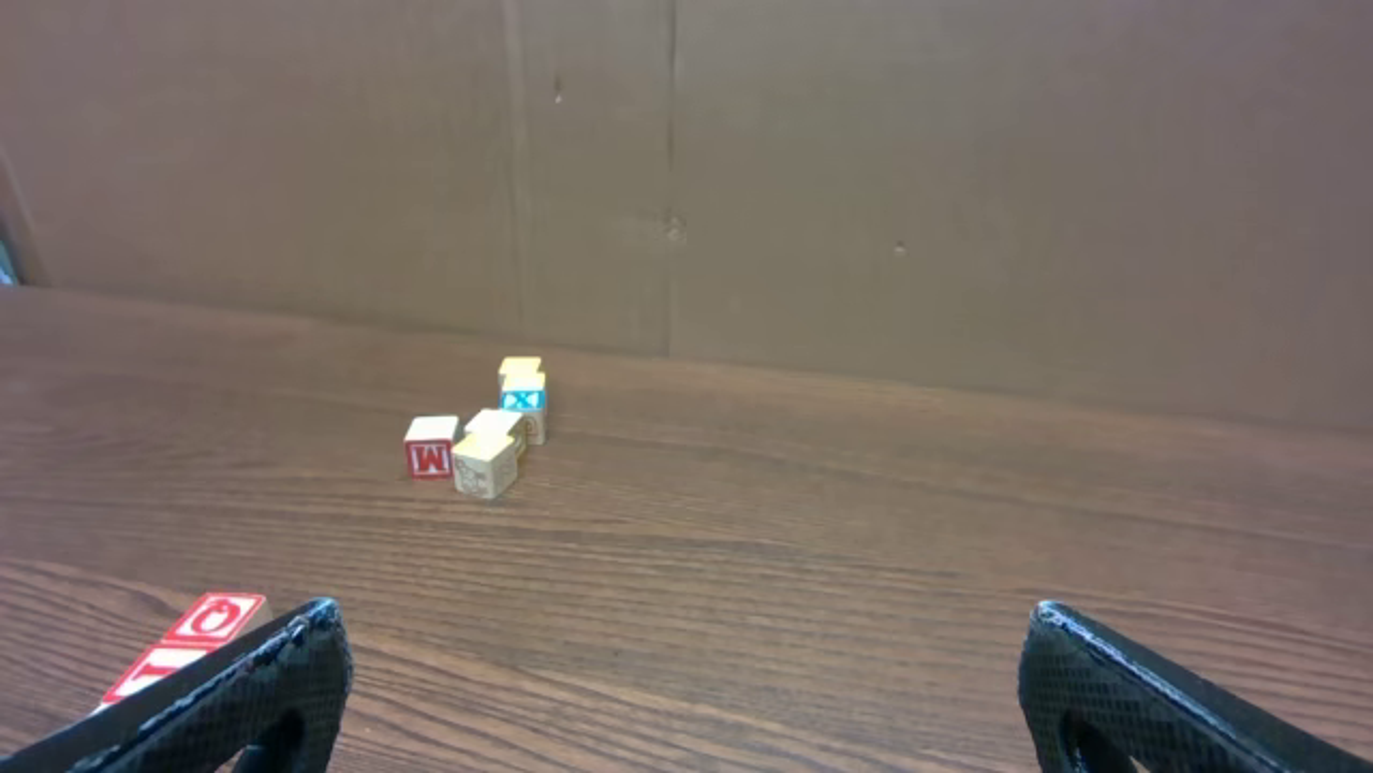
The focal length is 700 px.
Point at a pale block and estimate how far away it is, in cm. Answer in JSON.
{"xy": [483, 454], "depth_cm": 43.4}
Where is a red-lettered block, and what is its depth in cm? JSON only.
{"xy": [436, 430], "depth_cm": 46.0}
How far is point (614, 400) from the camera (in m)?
0.574
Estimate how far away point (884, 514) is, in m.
0.434
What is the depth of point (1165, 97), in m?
0.483
